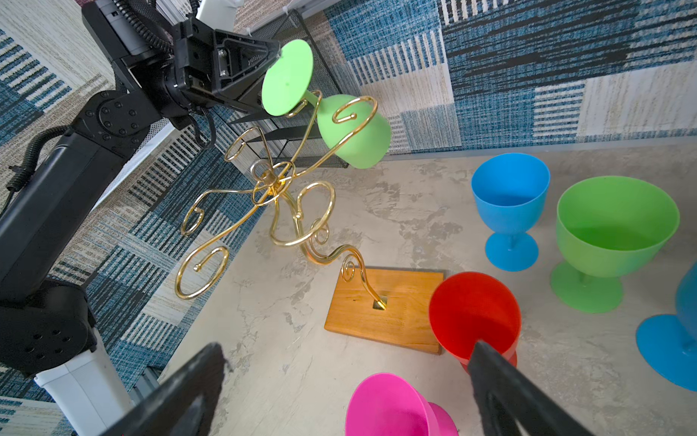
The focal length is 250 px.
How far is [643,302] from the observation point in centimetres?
32.4

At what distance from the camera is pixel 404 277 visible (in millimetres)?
470

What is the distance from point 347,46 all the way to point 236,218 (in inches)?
23.91

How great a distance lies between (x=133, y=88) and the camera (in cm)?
29.0

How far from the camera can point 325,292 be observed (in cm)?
56.1

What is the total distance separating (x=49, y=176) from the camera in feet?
0.856

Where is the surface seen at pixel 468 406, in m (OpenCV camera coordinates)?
(0.162, 0.237, 0.346)

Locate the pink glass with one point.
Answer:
(384, 411)

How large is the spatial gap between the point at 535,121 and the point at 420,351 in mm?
472

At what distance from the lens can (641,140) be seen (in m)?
0.446

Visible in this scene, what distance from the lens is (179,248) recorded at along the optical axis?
74.3 cm

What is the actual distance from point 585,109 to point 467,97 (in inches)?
7.82

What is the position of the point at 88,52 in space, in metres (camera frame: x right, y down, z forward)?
(-0.581, -0.347, 0.562)

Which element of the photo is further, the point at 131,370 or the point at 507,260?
the point at 131,370

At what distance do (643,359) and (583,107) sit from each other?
1.255ft

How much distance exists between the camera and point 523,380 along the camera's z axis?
7.5 cm

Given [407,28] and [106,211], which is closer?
[407,28]

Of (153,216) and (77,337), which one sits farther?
(153,216)

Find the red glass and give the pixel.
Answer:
(473, 313)
